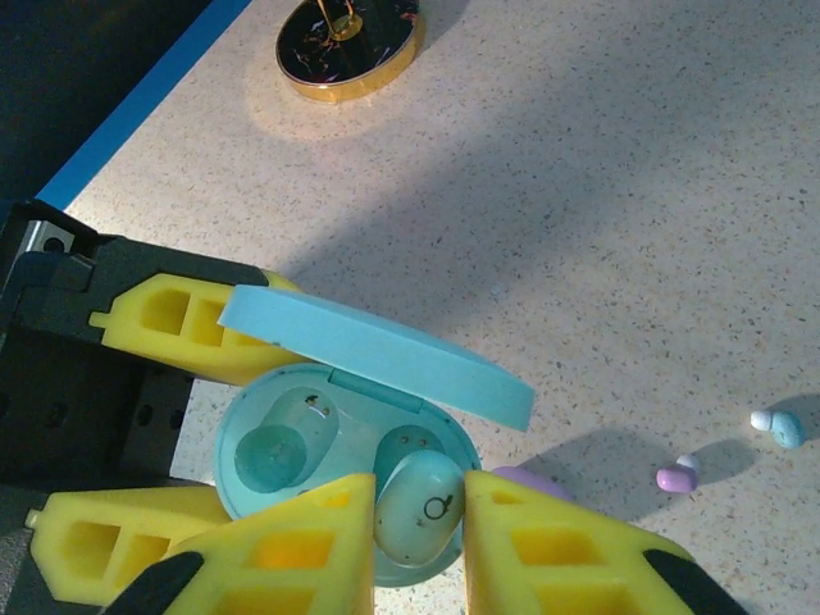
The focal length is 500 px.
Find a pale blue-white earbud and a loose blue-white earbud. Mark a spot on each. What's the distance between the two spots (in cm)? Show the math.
Pale blue-white earbud: pixel (420, 506), depth ≈ 8.7 cm
Loose blue-white earbud: pixel (778, 427), depth ≈ 28.4 cm
Offset in the image plane ≈ 21.1 cm
Depth offset = 28.4 − 8.7 = 19.7 cm
Distance = √(offset in the image plane² + depth offset²) = √(21.1² + 19.7²) = 28.9 cm
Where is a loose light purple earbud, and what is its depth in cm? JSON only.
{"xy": [674, 479], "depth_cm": 28.6}
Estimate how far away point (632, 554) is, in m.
0.06
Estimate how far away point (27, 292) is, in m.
0.12
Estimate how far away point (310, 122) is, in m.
0.49
